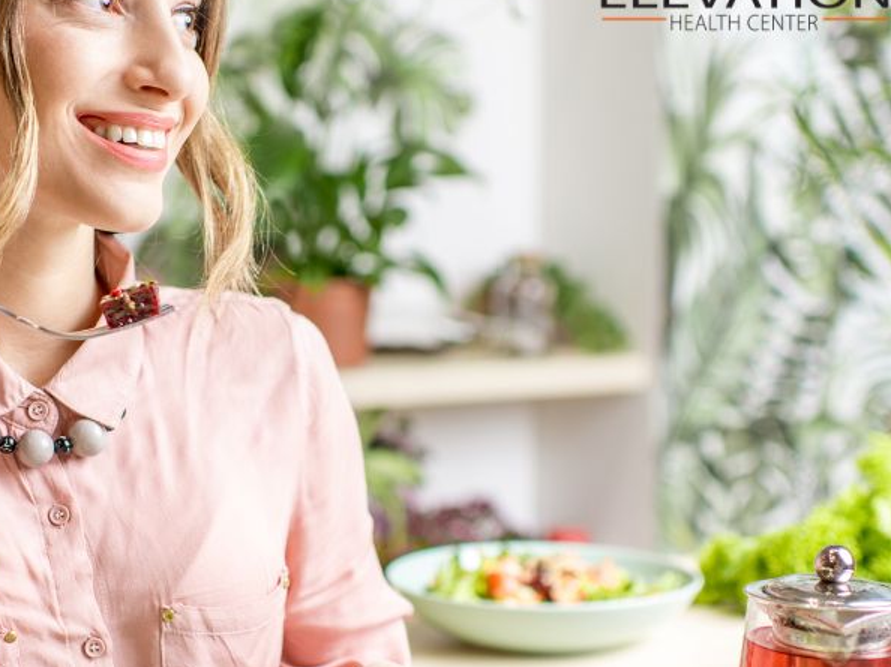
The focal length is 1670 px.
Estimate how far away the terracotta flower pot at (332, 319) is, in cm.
327.9
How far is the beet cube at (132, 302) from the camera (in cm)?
135.7
